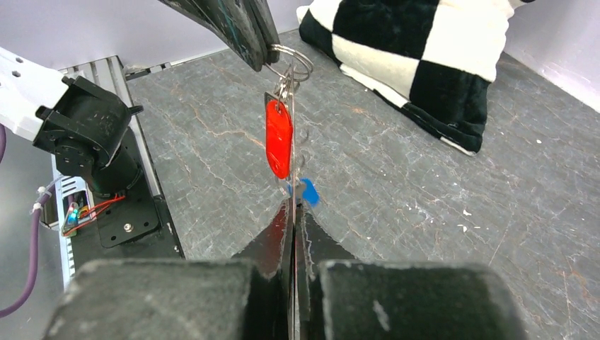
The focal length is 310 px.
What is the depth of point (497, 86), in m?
0.56
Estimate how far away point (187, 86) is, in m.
0.55
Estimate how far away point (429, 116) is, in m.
0.49
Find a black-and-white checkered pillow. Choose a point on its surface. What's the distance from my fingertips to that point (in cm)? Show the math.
Where the fingertips would meet: pixel (295, 205), depth ≈ 15.0 cm
Black-and-white checkered pillow: pixel (424, 57), depth ≈ 44.6 cm
Forward = object depth - fingertip depth = 44.6 - 15.0 = 29.6 cm
Right of the fingertips ≈ 18.7 cm
Down from the fingertips ≈ -18.3 cm
Total distance = sqrt(forward^2 + right^2 + down^2) = sqrt(29.6^2 + 18.7^2 + (-18.3)^2) = 39.5 cm
